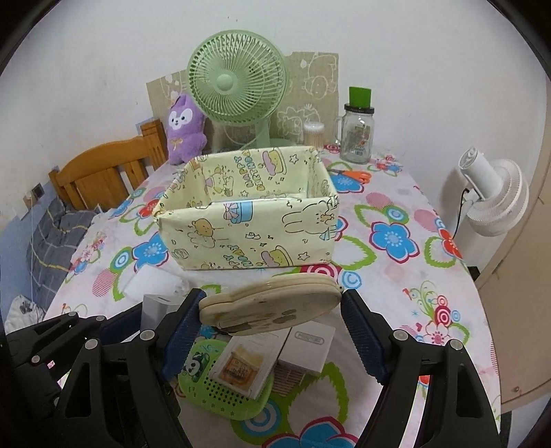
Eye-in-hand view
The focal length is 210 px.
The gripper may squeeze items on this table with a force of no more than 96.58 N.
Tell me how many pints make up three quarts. Six pints
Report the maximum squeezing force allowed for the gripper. The maximum squeezing force is 96.58 N.
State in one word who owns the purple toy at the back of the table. Unknown
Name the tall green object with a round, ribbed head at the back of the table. It is a fan.
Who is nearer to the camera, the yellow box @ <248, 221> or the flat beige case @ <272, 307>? flat beige case
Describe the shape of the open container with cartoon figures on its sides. It is a rectangular box.
